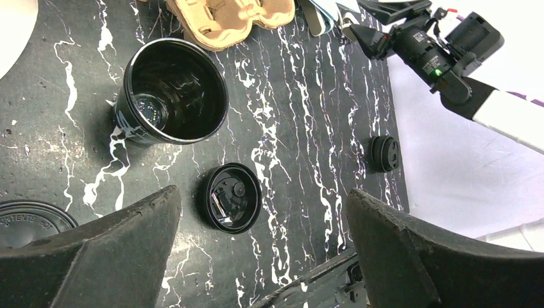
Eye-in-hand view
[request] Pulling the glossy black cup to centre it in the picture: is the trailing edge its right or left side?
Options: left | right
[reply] left
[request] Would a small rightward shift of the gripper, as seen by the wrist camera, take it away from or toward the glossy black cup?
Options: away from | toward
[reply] away from
